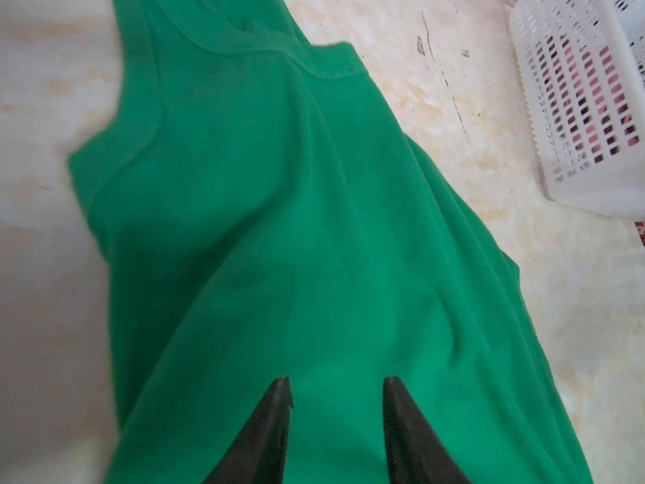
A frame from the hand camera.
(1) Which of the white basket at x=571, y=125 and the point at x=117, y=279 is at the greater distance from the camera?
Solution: the white basket at x=571, y=125
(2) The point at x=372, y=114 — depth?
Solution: about 18.6 cm
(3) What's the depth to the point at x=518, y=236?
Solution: about 27.6 cm
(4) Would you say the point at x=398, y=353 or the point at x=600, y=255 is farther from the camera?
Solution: the point at x=600, y=255
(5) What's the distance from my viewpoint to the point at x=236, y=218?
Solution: about 14.5 cm
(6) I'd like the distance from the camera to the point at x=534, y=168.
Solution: about 31.9 cm
